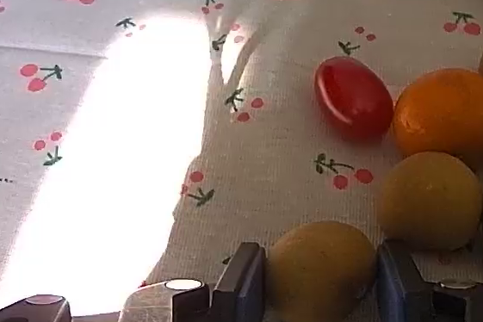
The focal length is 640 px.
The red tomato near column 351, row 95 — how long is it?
Roughly 3.0 centimetres.

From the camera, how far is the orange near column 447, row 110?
Around 17.8 centimetres.

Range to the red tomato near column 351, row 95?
About 19.6 centimetres from the camera.

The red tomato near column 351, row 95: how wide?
About 2.0 centimetres, judging by the image.

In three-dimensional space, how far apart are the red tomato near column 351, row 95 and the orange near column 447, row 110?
Somewhere around 3.2 centimetres.

